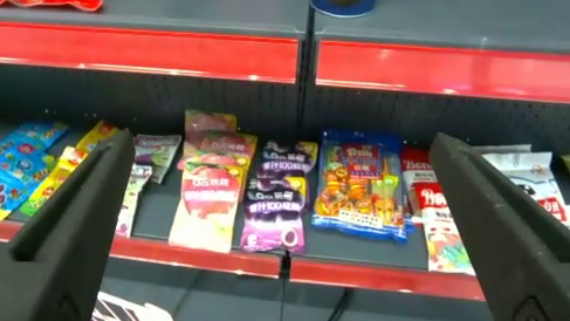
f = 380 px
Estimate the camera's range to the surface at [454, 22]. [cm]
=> 36.0 centimeters
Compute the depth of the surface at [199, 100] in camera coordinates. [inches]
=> 30.5 inches
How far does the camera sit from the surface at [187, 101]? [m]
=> 0.776 meters
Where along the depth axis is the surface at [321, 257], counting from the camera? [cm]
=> 64.2 centimeters
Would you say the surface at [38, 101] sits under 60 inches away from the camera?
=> Yep
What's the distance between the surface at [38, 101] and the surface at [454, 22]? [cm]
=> 82.8 centimeters
